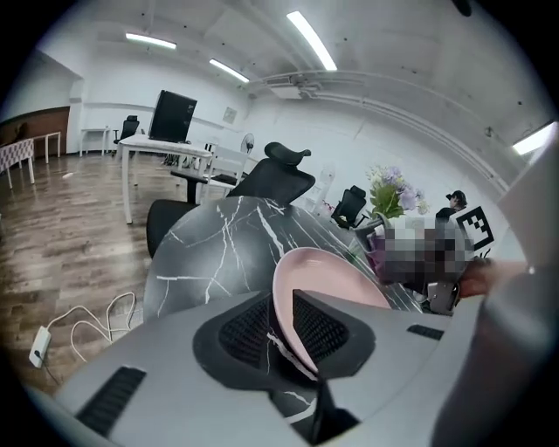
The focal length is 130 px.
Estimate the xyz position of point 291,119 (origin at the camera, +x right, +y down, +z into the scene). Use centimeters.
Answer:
(35.5, -300.8, 314.2)

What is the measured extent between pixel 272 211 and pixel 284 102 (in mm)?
4635

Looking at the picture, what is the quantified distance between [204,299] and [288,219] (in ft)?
1.22

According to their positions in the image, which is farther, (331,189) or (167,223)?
(331,189)

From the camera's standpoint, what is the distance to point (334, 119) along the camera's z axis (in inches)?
98.28

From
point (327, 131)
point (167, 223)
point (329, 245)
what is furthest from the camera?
point (327, 131)

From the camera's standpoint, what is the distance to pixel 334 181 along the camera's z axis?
106.53 inches

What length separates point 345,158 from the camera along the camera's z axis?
8.268 ft

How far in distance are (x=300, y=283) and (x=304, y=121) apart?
398.1cm

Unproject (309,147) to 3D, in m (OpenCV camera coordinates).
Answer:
(0.765, -1.914, 2.956)

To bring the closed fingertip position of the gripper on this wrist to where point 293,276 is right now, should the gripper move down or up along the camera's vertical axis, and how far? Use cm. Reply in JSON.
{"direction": "down", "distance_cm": 3.9}

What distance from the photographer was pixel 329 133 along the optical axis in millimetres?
2625

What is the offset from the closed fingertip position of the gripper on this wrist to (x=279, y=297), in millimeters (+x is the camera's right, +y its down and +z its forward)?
(-8, 37, 43)

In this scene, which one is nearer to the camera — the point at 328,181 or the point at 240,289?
the point at 240,289

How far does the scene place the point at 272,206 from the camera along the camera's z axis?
0.53 metres

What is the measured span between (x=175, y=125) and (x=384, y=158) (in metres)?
3.38

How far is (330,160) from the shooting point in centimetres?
270.6

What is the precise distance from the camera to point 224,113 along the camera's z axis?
363.2 centimetres

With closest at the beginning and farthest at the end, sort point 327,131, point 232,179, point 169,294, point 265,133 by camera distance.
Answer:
point 169,294, point 232,179, point 327,131, point 265,133

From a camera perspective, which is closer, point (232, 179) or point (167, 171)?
point (232, 179)

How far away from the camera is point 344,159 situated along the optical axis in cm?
253.2

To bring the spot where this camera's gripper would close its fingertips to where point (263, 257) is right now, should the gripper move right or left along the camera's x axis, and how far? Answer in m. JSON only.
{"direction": "left", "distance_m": 0.038}

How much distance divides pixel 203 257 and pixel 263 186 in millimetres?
722

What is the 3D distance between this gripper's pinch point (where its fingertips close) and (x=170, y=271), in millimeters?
154

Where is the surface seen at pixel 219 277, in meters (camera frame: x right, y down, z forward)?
(-0.084, 0.075, 0.171)

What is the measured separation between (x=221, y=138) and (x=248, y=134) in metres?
1.27

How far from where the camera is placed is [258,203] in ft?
1.59
